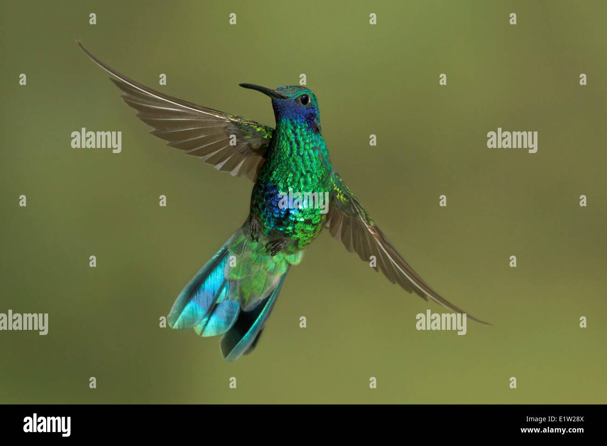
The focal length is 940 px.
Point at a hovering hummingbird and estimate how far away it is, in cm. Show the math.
Position in the image: (269, 215)
Edges: (78, 42), (479, 322)
Apparent size = sqrt((479 - 78)^2 + (322 - 42)^2) = 489 px
Actual size: about 18.3 cm
Distance from the camera = focal length * actual size / apparent size = 940 * 18.3 / 489 = 35.2 cm
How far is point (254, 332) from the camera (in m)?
0.361
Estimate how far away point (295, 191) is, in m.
0.333
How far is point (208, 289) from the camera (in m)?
0.358
